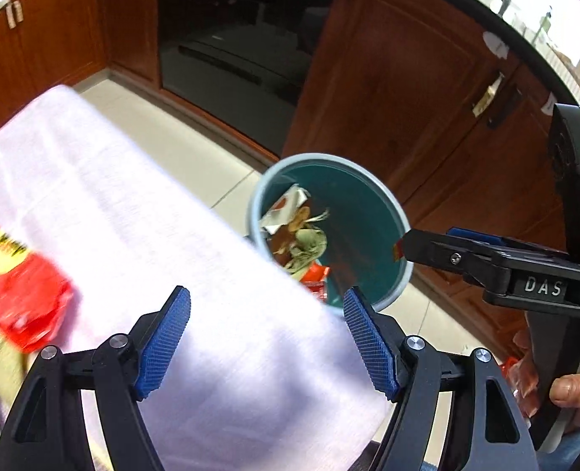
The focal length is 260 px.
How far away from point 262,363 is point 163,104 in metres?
1.086

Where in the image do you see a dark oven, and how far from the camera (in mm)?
(231, 41), 520 mm

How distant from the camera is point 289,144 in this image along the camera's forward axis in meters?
0.694

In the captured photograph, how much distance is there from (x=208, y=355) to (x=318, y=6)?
0.581m

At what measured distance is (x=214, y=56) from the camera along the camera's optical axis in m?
0.584

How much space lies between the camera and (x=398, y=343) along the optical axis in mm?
78

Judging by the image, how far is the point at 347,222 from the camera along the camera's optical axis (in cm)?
44.0

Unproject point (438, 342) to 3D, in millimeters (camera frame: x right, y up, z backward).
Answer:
(527, -374, -743)

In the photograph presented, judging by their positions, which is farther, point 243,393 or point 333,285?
point 333,285

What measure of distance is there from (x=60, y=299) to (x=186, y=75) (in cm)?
84.1

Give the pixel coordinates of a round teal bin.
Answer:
(382, 289)

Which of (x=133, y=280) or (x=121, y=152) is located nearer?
(x=133, y=280)

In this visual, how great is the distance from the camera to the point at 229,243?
0.207 meters

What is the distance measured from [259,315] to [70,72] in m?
1.375

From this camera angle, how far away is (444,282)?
72.2 centimetres

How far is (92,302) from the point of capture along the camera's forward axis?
15.1cm

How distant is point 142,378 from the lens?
0.193ft

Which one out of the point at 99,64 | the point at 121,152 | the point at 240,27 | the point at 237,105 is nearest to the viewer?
the point at 121,152

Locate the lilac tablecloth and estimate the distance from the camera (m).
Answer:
[138, 213], 0.195 m

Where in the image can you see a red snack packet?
(8, 285)

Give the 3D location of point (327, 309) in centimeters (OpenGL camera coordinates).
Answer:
(3.1, -6.1, -20.4)
